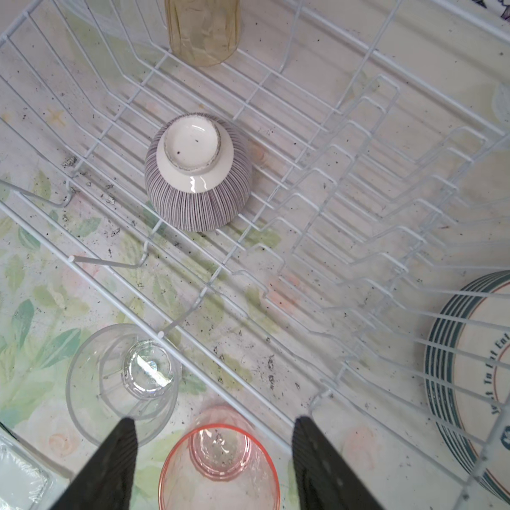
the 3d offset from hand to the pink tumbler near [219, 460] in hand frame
0.3 inches to the right, 7.6 inches down, 4.3 inches forward
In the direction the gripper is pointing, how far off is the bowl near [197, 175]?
7.6 inches
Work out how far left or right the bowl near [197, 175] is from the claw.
0.4 inches to the left
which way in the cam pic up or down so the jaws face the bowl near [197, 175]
Up
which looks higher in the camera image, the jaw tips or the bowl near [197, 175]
The bowl near [197, 175]
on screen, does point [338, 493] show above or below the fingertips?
Below
